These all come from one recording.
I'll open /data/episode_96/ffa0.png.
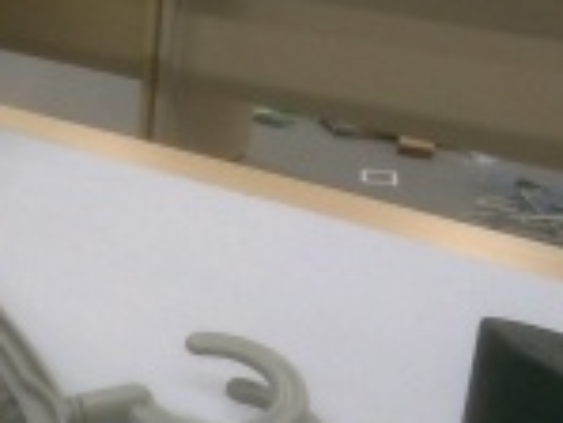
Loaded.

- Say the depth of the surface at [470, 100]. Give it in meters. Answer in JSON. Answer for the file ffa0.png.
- {"result_m": 1.65}
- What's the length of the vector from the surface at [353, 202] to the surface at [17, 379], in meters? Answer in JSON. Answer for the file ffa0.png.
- {"result_m": 0.33}
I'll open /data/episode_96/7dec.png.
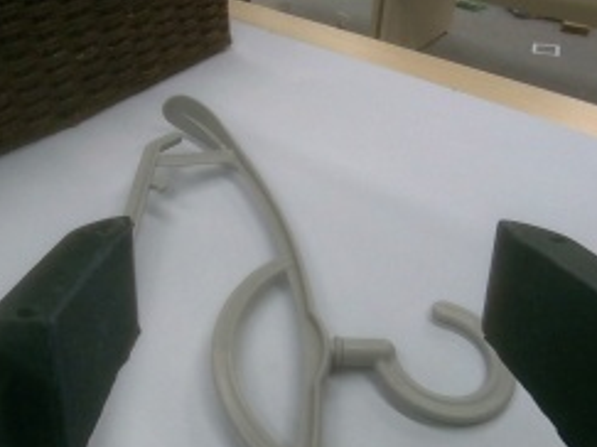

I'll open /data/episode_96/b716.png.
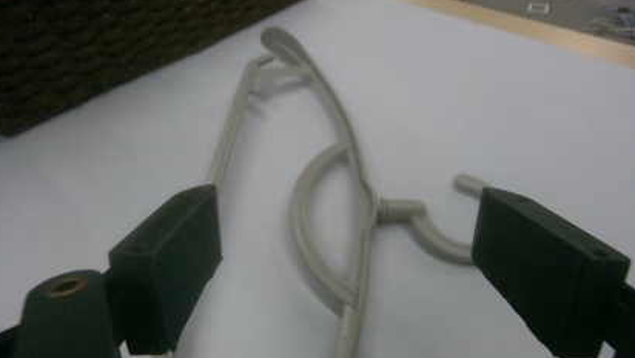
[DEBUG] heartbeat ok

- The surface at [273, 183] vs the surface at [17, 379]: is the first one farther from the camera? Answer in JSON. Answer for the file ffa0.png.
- {"result": true}
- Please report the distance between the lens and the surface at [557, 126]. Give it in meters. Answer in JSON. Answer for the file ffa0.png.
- {"result_m": 1.61}
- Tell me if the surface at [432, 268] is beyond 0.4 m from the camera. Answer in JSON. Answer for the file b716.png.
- {"result": false}
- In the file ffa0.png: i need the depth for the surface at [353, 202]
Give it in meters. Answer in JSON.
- {"result_m": 0.57}
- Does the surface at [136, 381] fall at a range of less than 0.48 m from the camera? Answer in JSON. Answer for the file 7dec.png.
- {"result": true}
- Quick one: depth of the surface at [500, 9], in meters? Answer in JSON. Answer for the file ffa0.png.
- {"result_m": 1.58}
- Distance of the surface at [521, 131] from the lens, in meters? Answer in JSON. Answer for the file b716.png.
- {"result_m": 0.25}
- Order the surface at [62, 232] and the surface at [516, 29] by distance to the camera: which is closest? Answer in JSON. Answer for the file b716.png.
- {"result": "surface at [62, 232]"}
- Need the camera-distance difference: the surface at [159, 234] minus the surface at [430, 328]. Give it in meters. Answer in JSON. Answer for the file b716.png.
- {"result_m": -0.09}
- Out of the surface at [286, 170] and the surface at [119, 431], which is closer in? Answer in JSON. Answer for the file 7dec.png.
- {"result": "surface at [119, 431]"}
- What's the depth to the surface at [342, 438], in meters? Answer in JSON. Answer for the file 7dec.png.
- {"result_m": 0.22}
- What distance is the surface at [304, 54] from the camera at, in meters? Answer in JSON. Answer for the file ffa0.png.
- {"result_m": 1.72}
